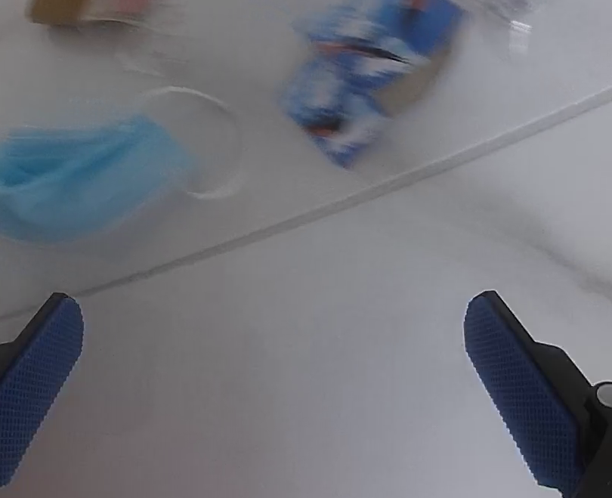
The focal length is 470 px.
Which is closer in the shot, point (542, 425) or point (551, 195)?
point (542, 425)

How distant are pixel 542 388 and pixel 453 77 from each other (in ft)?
0.565

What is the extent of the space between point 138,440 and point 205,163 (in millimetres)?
135

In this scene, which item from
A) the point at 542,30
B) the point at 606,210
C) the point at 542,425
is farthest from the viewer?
the point at 542,30

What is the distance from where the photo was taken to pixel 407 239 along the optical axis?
197mm

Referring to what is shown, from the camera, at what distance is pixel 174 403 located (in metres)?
0.195

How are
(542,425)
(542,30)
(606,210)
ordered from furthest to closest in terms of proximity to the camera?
(542,30)
(606,210)
(542,425)

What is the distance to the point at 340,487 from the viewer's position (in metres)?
0.180

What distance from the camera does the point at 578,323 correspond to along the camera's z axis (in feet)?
0.592

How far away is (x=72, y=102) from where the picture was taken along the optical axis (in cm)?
23.2

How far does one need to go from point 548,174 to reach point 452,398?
0.108 meters

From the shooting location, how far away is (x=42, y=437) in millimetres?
197

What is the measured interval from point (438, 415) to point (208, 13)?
235 mm

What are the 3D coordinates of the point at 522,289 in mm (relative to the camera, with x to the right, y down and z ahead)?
(93, 20, 187)

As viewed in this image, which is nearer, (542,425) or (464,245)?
(542,425)

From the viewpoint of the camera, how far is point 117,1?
0.734 feet

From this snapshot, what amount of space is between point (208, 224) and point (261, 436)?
98 millimetres

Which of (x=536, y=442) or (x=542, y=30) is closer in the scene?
(x=536, y=442)

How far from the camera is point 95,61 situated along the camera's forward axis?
0.236m

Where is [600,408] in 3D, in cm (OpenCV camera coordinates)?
(5.3, 3.1, 6.9)

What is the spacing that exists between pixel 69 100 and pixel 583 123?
278 mm

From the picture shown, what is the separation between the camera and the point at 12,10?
0.258 metres

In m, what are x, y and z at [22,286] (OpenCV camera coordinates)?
(-0.148, 0.026, 0.214)
